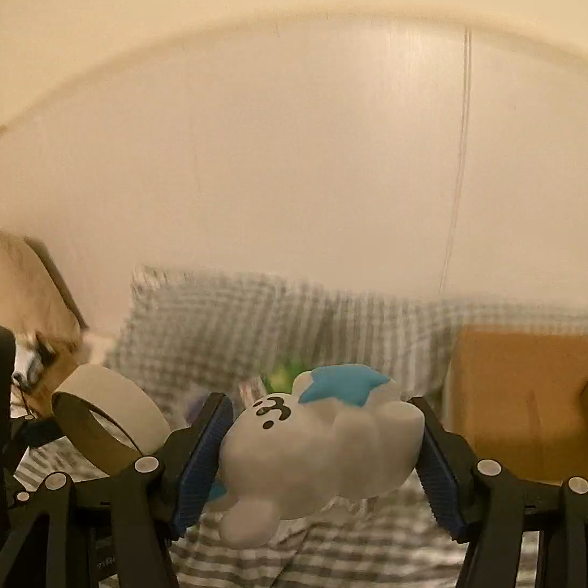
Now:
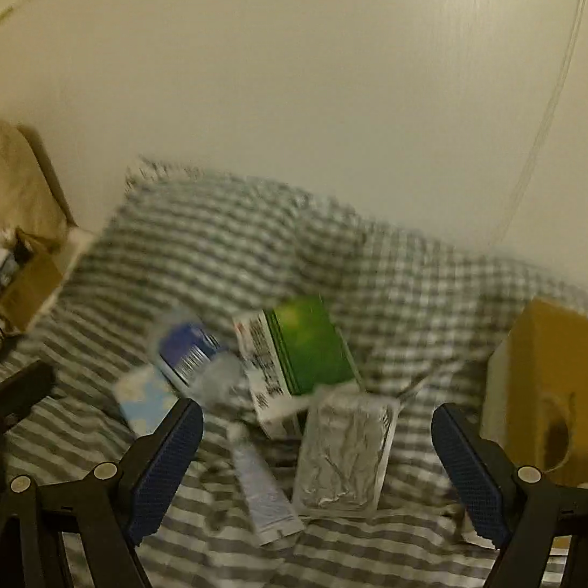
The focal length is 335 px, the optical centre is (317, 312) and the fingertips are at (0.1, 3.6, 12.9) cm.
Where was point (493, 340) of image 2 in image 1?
[448, 369]
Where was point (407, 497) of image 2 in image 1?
[391, 502]
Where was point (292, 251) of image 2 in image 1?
[278, 330]
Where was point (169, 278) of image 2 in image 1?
[184, 366]
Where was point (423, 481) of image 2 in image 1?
[405, 490]
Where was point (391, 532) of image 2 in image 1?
[378, 525]
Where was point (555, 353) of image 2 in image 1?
[496, 366]
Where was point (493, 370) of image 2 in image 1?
[445, 392]
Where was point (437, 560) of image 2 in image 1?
[419, 541]
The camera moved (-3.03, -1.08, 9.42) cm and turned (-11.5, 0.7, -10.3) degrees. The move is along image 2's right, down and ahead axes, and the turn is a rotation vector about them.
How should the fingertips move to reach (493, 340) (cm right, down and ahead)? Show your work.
Same point in image 1: (448, 369)
Lens distortion: too large to triangulate
Estimated depth ≈ 31.7 cm
Right of the camera ≈ 18.6 cm
Down from the camera ≈ 3.0 cm
From the fingertips = (right, down, depth) - fingertips = (18.6, 3.0, 31.7) - (0.1, 3.6, 12.9) = (18.5, -0.6, 18.8) cm
Would closing now pinch that exact spot? no
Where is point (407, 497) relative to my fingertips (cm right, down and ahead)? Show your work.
Same point in image 1: (391, 502)
Lens distortion: too large to triangulate
Estimated depth ≈ 23.6 cm
Right of the camera ≈ 7.3 cm
Down from the camera ≈ 15.2 cm
From the fingertips = (right, down, depth) - fingertips = (7.3, 15.2, 23.6) - (0.1, 3.6, 12.9) = (7.2, 11.6, 10.7) cm
Would closing now pinch that exact spot? no
